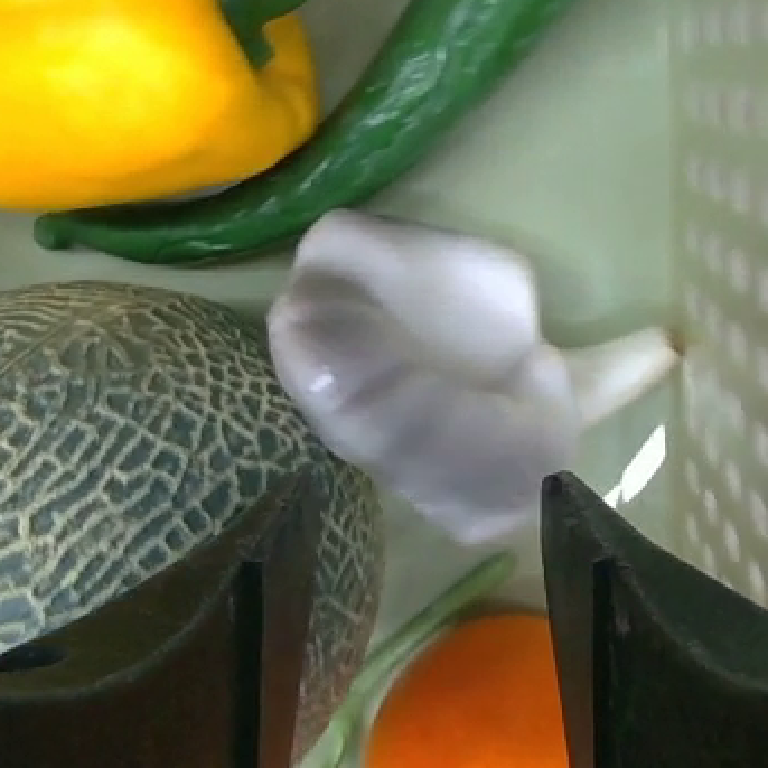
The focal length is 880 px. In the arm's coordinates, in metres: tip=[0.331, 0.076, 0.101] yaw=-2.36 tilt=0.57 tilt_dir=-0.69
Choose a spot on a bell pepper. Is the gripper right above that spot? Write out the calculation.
Bell pepper: at (68, 19)
Going straight down, the gripper lands at: (432, 454)
Gap right in the image: about -0.060 m
Gap up in the image: about 0.076 m
Image right, in the arm's axes = (cos(yaw), sin(yaw)) = (cos(-2.36), sin(-2.36)) = (-0.710, -0.704)
Image up, in the arm's axes = (-sin(yaw), cos(yaw)) = (0.704, -0.710)
Move = gap right * image right + gap up * image up = -0.060 * (-0.710, -0.704) + 0.076 * (0.704, -0.710) = (0.096, -0.012) m
New position = tip + move = (0.331, 0.076) + (0.096, -0.012) = (0.427, 0.064) m
Distance to move = sqrt(0.096^2 + (-0.012)^2) = 0.097 m
Lined up (within 0.02 m)? 0.097 >= 0.02, so no
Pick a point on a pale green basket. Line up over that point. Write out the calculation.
Pale green basket: at (659, 157)
Going straight down, the gripper lands at: (432, 454)
Gap right in the image: about 0.050 m
Gap up in the image: about 0.049 m
Image right, in the arm's axes = (cos(yaw), sin(yaw)) = (cos(-2.36), sin(-2.36)) = (-0.710, -0.704)
Image up, in the arm's axes = (-sin(yaw), cos(yaw)) = (0.704, -0.710)
Move = gap right * image right + gap up * image up = 0.050 * (-0.710, -0.704) + 0.049 * (0.704, -0.710) = (-0.001, -0.070) m
New position = tip + move = (0.331, 0.076) + (-0.001, -0.070) = (0.330, 0.006) m
Distance to move = sqrt((-0.001)^2 + (-0.070)^2) = 0.070 m
Already lined up (within 0.02 m)? 0.070 >= 0.02, so no
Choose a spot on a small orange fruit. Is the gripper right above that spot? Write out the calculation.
Small orange fruit: at (466, 762)
Going straight down, the gripper lands at: (432, 454)
Gap right in the image: about 0.007 m
Gap up in the image: about -0.081 m
Image right, in the arm's axes = (cos(yaw), sin(yaw)) = (cos(-2.36), sin(-2.36)) = (-0.710, -0.704)
Image up, in the arm's axes = (-sin(yaw), cos(yaw)) = (0.704, -0.710)
Move = gap right * image right + gap up * image up = 0.007 * (-0.710, -0.704) + (-0.081) * (0.704, -0.710) = (-0.062, 0.053) m
New position = tip + move = (0.331, 0.076) + (-0.062, 0.053) = (0.269, 0.129) m
Distance to move = sqrt((-0.062)^2 + 0.053^2) = 0.082 m
Lined up (within 0.02 m)? 0.082 >= 0.02, so no
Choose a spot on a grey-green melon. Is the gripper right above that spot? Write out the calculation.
Grey-green melon: at (39, 451)
Going straight down, the gripper lands at: (432, 454)
Gap right in the image: about -0.059 m
Gap up in the image: about 0.011 m
Image right, in the arm's axes = (cos(yaw), sin(yaw)) = (cos(-2.36), sin(-2.36)) = (-0.710, -0.704)
Image up, in the arm's axes = (-sin(yaw), cos(yaw)) = (0.704, -0.710)
Move = gap right * image right + gap up * image up = -0.059 * (-0.710, -0.704) + 0.011 * (0.704, -0.710) = (0.050, 0.034) m
New position = tip + move = (0.331, 0.076) + (0.050, 0.034) = (0.381, 0.110) m
Distance to move = sqrt(0.050^2 + 0.034^2) = 0.060 m
Lined up (within 0.02 m)? 0.060 >= 0.02, so no
